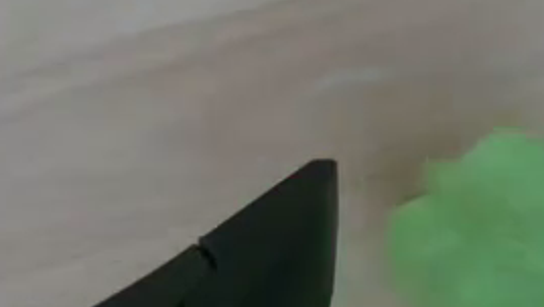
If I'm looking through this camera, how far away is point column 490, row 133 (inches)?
Looks like 6.3 in.
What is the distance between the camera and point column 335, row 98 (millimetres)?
I'd estimate 158 mm.
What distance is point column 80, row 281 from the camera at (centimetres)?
17.1 cm or so.
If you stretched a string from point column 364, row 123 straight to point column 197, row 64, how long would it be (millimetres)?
Roughly 42 mm.
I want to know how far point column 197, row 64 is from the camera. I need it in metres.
Looks like 0.156 m.
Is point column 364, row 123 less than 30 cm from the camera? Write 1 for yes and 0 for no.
1
